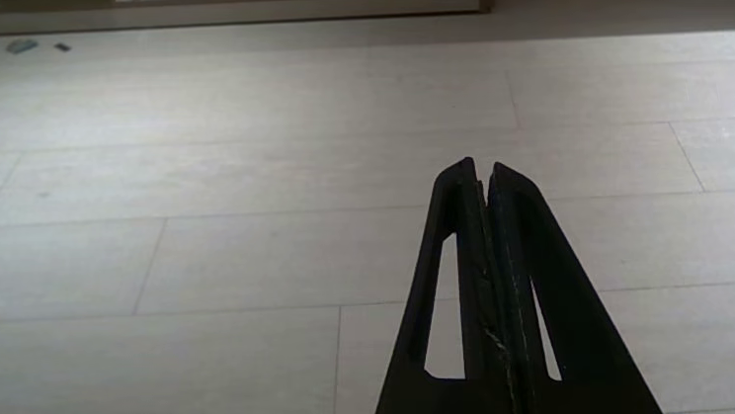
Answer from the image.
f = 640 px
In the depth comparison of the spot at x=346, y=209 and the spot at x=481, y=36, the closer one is the spot at x=346, y=209.
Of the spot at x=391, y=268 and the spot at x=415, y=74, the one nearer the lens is the spot at x=391, y=268.
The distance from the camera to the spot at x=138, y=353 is 902 millimeters.
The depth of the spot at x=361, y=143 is 1181 millimeters.
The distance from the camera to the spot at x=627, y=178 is 1051 millimeters.
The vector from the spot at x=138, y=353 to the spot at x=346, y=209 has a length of 373 millimeters.
